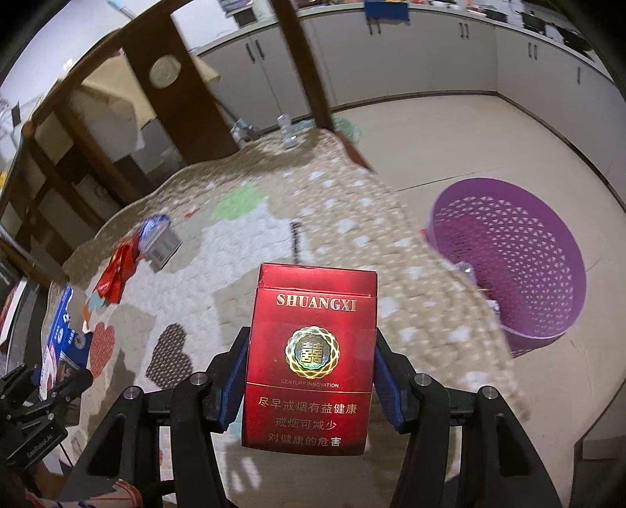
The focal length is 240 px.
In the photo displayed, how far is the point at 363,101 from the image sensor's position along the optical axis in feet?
4.414

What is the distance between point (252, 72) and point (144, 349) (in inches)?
60.23

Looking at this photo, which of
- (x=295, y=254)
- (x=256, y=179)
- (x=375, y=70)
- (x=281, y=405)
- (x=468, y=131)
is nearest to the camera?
(x=281, y=405)

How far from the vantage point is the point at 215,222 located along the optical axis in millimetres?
296

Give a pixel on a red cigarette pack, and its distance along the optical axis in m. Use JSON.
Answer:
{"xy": [311, 364], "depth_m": 0.091}

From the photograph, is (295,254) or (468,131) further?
(468,131)

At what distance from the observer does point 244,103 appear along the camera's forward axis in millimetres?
1226

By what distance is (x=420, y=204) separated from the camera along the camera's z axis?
0.797m

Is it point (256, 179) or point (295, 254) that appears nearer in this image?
point (295, 254)

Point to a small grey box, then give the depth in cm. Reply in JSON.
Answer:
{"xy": [162, 244], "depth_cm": 27.0}

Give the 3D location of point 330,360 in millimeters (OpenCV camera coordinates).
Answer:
(9, 37, 92)

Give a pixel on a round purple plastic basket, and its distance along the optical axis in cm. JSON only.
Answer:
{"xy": [509, 258], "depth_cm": 27.4}

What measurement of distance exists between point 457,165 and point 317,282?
3.668 ft

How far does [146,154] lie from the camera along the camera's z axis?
1.236 meters

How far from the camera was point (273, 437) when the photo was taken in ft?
0.263

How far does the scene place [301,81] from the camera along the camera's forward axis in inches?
10.18

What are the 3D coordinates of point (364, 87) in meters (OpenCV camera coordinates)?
(0.382, -1.229, 1.249)

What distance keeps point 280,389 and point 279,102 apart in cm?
164.4

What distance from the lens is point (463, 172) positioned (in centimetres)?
82.9

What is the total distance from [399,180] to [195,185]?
80.8 cm
